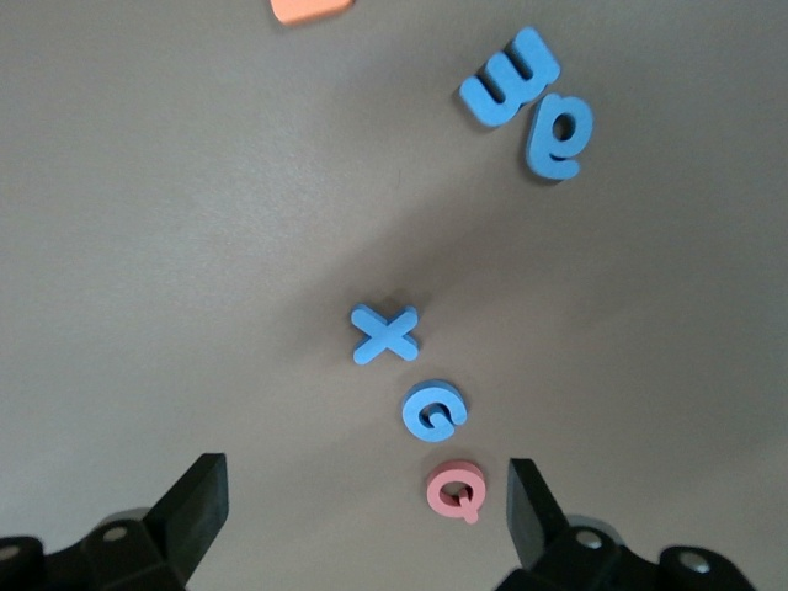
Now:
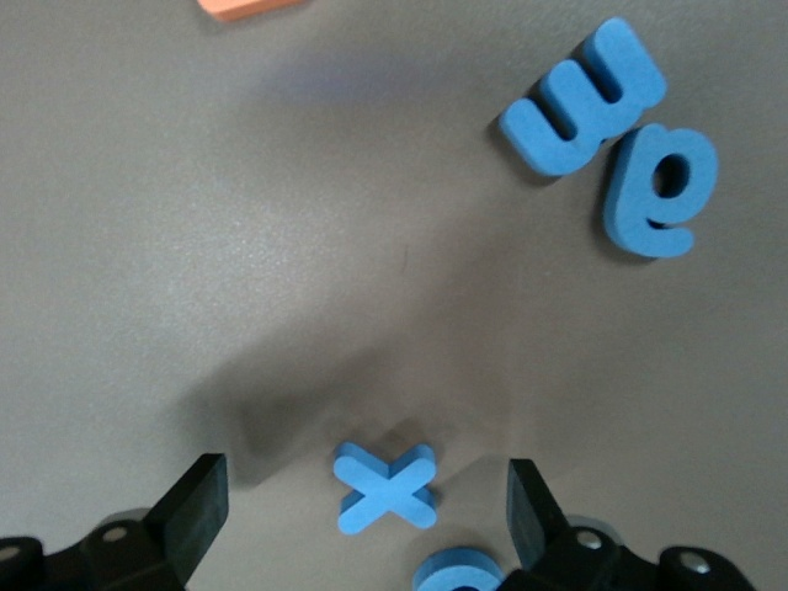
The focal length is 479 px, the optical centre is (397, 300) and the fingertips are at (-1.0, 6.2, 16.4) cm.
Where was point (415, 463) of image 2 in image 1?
[404, 314]
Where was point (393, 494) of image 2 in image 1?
[389, 336]
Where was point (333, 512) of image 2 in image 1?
[350, 350]
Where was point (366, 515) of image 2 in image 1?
[372, 350]
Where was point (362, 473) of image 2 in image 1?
[370, 321]
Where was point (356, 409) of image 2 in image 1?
[366, 281]
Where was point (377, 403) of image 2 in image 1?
[380, 277]
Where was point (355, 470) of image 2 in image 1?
[365, 320]
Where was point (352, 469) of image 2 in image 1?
[363, 319]
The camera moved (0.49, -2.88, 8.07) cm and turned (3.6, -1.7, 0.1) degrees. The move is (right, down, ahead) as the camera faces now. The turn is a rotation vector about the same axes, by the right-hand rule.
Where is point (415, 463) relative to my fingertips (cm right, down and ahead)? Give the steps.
Match in image 1: (404, 314)
Lens distortion: small
With the camera's turn undone = (404, 314) rotated by (-3.6, 1.7, -0.1) degrees = (418, 344)
Shift in y = 344 - 463 = -119 px
Pixels from centre = 344 - 300 = 44 px
Depth = (focal length · move down - pixels from centre · move ahead) / shift = (479 · (-2.88) - 44 · 8.07) / (-119) = (-1379.52 - 355.08) / (-119) = -1734.6 / (-119) = 14.6 cm
Right of the camera = (x - centre x) · depth / focal length = (415 - 397) · 14.6 / 479 = 0.5 cm
Down from the camera = (y - centre y) · depth / focal length = (463 - 300) · 14.6 / 479 = 5.0 cm
Offset = (right, down, depth) - fingertips = (0.5, 5.0, 14.6) - (-1.0, 6.2, 16.4) = (1.5, -1.2, -1.8) cm
Would the fingertips close on that exact spot? maybe
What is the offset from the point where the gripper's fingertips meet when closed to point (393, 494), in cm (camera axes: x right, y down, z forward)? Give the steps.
Match in image 1: (389, 336)
Lens distortion: small
With the camera's turn undone = (389, 336) rotated by (-3.6, 1.7, -0.1) degrees = (403, 366)
Shift in y = 366 - 494 = -128 px
Pixels from centre = 366 - 300 = 66 px
Depth = (focal length · move down - pixels from centre · move ahead) / shift = (479 · (-2.88) - 66 · 8.07) / (-128) = (-1379.52 - 532.62) / (-128) = -1912.14 / (-128) = 14.9 cm
Right of the camera = (x - centre x) · depth / focal length = (393 - 397) · 14.9 / 479 = -0.1 cm
Down from the camera = (y - centre y) · depth / focal length = (494 - 300) · 14.9 / 479 = 6.0 cm
Offset = (right, down, depth) - fingertips = (-0.1, 6.0, 14.9) - (-1.0, 6.2, 16.4) = (0.9, -0.2, -1.5) cm
Would the fingertips close on that exact spot? yes
